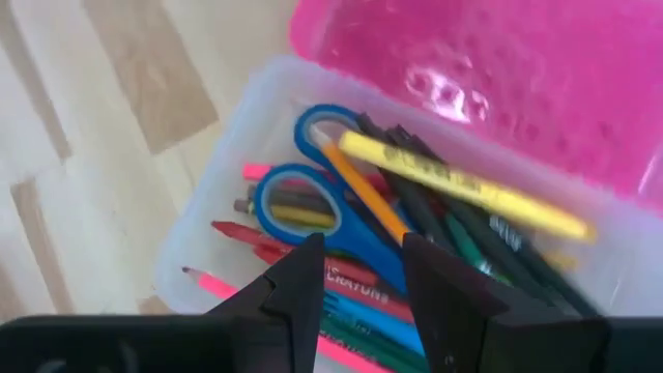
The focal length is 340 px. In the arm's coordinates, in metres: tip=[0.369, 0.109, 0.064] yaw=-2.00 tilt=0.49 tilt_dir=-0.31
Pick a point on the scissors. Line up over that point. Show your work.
Scissors: pixel (350, 237)
Going straight down, the gripper lands at: (361, 242)
Error right in the image ≈ -0.005 m
Error up in the image ≈ 0.002 m
Image right, in the arm's axes = (cos(yaw), sin(yaw)) = (cos(-2.00), sin(-2.00)) = (-0.416, -0.909)
Image up, in the arm's axes = (-sin(yaw), cos(yaw)) = (0.909, -0.416)
Move = error right × image right + error up × image up = -0.005 × (-0.416, -0.909) + 0.002 × (0.909, -0.416) = (0.004, 0.004) m
Target = tip + move = (0.369, 0.109) + (0.004, 0.004) = (0.373, 0.113) m
Length of the move = √(0.004² + 0.004²) = 0.006 m
Lined up already (within 0.02 m)? 0.006 < 0.02, so yes
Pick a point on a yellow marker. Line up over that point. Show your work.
Yellow marker: pixel (498, 198)
Going straight down, the gripper lands at: (361, 242)
Error right in the image ≈ 0.063 m
Error up in the image ≈ 0.020 m
Image right, in the arm's axes = (cos(yaw), sin(yaw)) = (cos(-2.00), sin(-2.00)) = (-0.416, -0.909)
Image up, in the arm's axes = (-sin(yaw), cos(yaw)) = (0.909, -0.416)
Move = error right × image right + error up × image up = 0.063 × (-0.416, -0.909) + 0.020 × (0.909, -0.416) = (-0.008, -0.066) m
Target = tip + move = (0.369, 0.109) + (-0.008, -0.066) = (0.361, 0.043) m
Length of the move = √((-0.008)² + (-0.066)²) = 0.066 m
Lined up already (within 0.02 m)? 0.066 ≥ 0.02, so no
